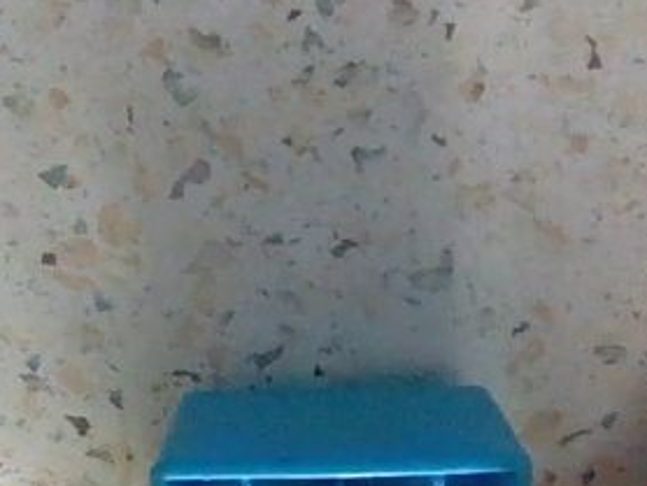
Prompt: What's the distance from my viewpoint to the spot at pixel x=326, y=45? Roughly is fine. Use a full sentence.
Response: The camera is separated from the spot at pixel x=326, y=45 by 9 centimeters.

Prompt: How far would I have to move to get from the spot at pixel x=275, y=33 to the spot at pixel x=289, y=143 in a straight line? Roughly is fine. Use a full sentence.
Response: The Euclidean distance from the spot at pixel x=275, y=33 to the spot at pixel x=289, y=143 measures 1 centimeter.

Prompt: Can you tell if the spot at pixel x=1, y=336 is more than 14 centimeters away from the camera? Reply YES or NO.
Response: NO

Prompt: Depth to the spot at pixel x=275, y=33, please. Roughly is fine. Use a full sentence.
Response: The estimated depth of the spot at pixel x=275, y=33 from the camera is 9 centimeters.

